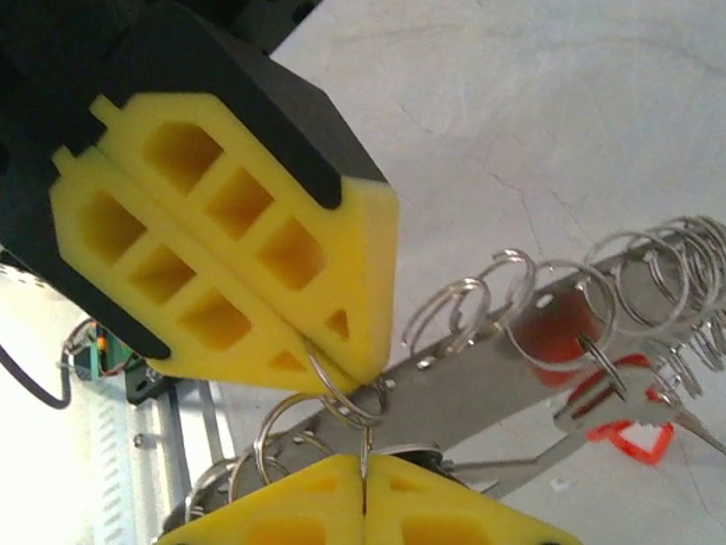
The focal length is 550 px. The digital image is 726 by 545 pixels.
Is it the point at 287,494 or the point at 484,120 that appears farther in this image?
the point at 484,120

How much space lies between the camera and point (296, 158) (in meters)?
0.08

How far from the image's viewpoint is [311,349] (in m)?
0.10

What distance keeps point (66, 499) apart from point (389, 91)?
39.8 centimetres

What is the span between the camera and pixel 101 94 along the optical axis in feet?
0.27

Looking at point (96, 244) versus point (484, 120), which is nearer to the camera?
point (96, 244)

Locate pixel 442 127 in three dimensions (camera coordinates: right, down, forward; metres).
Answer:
(0.055, -0.101, 0.382)

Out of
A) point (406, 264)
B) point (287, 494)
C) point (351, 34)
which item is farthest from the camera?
point (351, 34)

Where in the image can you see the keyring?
(336, 395)

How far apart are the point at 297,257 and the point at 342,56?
0.43 m

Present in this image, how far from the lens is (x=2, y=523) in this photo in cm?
42.9

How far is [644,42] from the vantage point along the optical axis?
32.9cm

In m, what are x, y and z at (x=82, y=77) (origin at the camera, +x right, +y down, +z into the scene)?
(-0.041, -0.029, 0.080)

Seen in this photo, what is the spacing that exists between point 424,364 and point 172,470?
1.024ft

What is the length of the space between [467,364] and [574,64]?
0.30 meters

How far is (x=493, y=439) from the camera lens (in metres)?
0.27

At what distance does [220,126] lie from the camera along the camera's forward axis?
8.2 centimetres

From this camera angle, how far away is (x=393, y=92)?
16.79 inches
